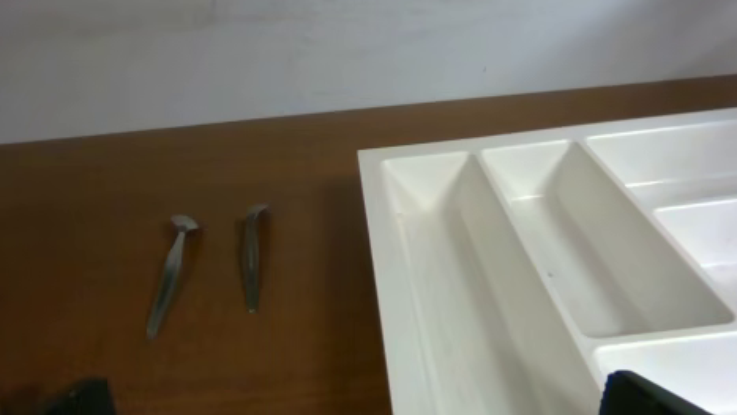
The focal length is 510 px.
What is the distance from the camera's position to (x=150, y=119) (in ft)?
1.994

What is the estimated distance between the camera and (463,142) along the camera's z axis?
417 millimetres

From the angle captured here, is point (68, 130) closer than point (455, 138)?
No

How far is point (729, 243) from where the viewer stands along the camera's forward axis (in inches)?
13.58

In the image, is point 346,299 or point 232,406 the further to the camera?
point 346,299

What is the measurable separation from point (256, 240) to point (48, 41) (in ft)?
1.191

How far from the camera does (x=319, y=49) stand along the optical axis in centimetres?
57.5

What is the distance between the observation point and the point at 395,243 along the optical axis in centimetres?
32.3

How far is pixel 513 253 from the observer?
0.325 metres

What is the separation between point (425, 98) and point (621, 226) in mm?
318

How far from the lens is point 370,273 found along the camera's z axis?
37.1 centimetres

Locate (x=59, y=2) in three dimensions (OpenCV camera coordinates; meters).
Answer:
(-0.327, -0.217, 0.538)

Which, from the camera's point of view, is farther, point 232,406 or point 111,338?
point 111,338

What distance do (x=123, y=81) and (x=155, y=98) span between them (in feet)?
0.125

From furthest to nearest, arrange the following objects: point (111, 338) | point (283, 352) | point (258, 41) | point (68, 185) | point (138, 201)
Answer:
point (258, 41), point (68, 185), point (138, 201), point (111, 338), point (283, 352)

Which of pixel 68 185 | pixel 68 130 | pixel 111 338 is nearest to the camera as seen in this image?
pixel 111 338

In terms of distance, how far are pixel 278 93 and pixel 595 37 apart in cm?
36.6

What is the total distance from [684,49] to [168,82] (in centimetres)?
59.4

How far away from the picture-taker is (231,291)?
36.7cm

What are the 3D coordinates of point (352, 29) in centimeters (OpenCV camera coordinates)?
(-1.8, -19.5, 56.6)

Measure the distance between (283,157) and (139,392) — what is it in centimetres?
28.4

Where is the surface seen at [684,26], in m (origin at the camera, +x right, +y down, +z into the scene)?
(0.354, -0.204, 0.580)

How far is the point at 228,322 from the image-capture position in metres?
0.342
